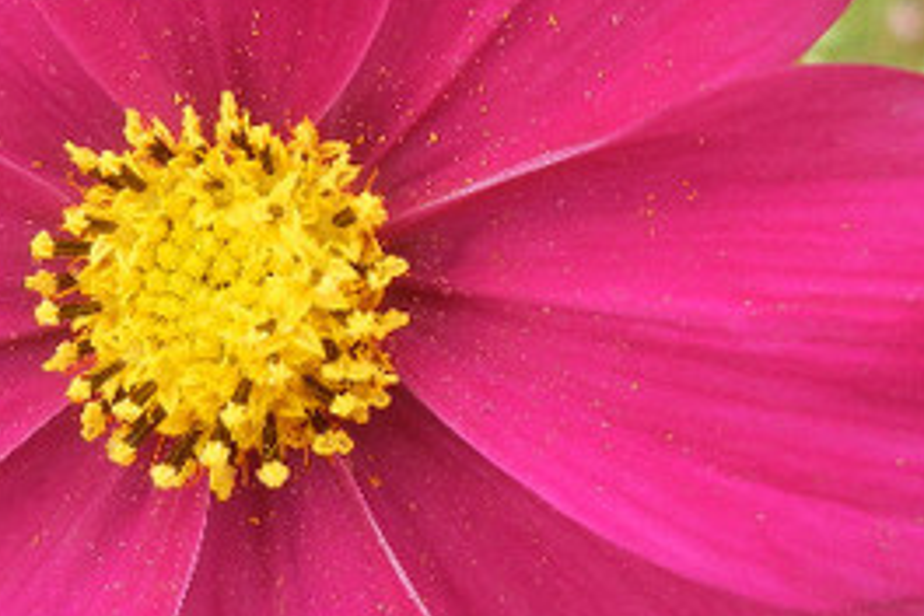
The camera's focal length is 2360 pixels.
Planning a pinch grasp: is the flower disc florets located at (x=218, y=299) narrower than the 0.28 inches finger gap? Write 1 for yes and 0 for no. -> 0
